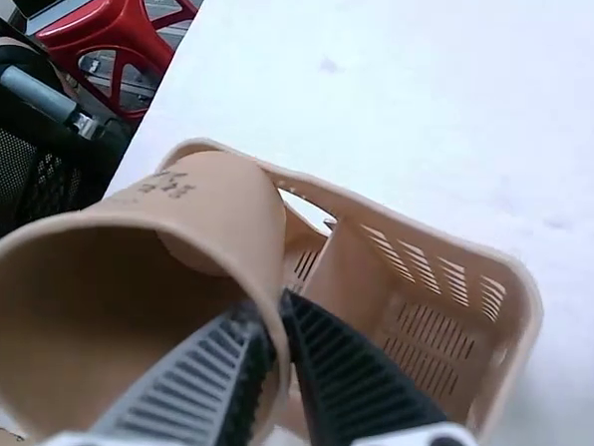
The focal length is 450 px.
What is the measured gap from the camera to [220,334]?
4.34 inches

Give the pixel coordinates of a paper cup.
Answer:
(135, 281)

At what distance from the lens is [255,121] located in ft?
1.080

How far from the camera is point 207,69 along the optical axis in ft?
1.146

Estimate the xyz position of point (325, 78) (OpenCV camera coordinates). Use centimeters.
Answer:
(2.0, -10.4, 32.3)

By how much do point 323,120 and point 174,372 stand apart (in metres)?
0.245

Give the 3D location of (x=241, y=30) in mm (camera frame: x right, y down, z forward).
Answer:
(-43, -149, 349)

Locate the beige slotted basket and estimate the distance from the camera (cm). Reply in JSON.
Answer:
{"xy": [433, 300], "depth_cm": 26.6}

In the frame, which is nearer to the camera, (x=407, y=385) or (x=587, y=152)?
(x=407, y=385)

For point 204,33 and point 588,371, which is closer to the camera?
point 588,371

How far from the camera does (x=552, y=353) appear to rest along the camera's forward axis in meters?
0.253

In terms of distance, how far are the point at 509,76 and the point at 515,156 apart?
55mm

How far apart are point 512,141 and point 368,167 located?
9.1cm

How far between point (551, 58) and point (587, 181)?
84 mm

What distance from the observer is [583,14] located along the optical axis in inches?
11.49

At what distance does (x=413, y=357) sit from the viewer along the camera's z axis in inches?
10.58

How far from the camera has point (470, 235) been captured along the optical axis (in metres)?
0.279

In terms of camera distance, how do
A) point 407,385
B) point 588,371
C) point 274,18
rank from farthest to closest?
point 274,18 > point 588,371 > point 407,385

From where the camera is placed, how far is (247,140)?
0.327 m
